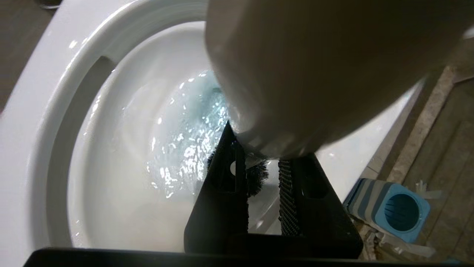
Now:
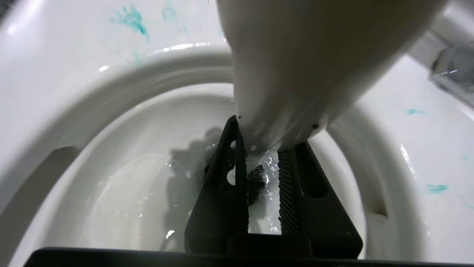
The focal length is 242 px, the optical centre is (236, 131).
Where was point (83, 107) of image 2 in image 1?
[116, 27]
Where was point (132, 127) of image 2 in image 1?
[145, 55]
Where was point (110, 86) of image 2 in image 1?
[131, 14]
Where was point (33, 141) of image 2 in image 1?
[89, 45]
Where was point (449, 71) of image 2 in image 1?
out of view
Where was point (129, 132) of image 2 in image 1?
[144, 59]
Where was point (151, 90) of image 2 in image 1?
[156, 23]
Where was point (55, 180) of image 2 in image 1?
[99, 84]
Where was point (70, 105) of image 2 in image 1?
[108, 24]
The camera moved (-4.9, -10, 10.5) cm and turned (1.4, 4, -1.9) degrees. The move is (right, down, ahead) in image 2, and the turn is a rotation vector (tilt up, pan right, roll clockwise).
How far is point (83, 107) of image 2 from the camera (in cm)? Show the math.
Same point in image 1: (116, 27)
Lens distortion: small
With the camera's turn undone = (116, 27) rotated by (-1.4, -4, 1.9) degrees = (99, 26)
Shift in y = 26 - 107 = -81 px
Pixels from centre = 26 - 131 = -105 px
Depth = (focal length * move down - pixels from centre * move ahead) / shift = (242 * (-10) - (-105) * 10.5) / (-81) = (-2420 - (-1102.5)) / (-81) = -1317.5 / (-81) = 16.3 cm
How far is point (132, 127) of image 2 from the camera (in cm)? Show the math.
Same point in image 1: (145, 55)
Lens distortion: small
With the camera's turn undone = (145, 55) rotated by (-1.4, -4, 1.9) degrees = (129, 56)
Shift in y = 56 - 127 = -71 px
Pixels from centre = 56 - 131 = -75 px
Depth = (focal length * move down - pixels from centre * move ahead) / shift = (242 * (-10) - (-75) * 10.5) / (-71) = (-2420 - (-787.5)) / (-71) = -1632.5 / (-71) = 23.0 cm
